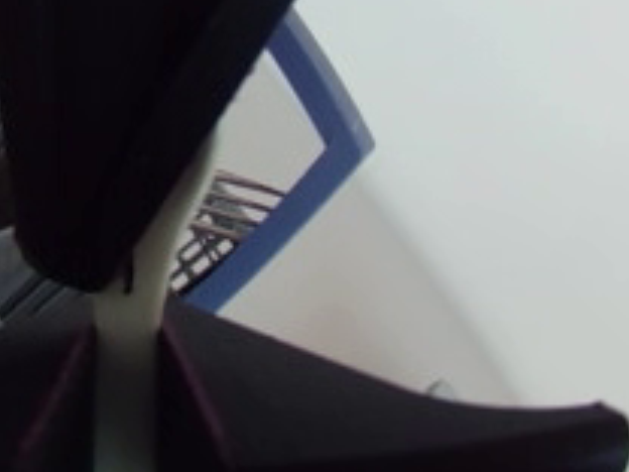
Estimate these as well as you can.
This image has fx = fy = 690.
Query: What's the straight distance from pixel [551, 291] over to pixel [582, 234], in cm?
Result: 7.1 cm.
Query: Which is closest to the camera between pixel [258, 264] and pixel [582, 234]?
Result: Pixel [258, 264].
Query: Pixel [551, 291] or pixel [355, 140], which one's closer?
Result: Pixel [355, 140].
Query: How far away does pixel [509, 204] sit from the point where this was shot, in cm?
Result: 73.2 cm.
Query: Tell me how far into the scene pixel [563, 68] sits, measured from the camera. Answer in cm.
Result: 67.5 cm.
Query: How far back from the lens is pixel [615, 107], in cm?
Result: 66.7 cm.
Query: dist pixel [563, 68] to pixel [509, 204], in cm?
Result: 15.5 cm.
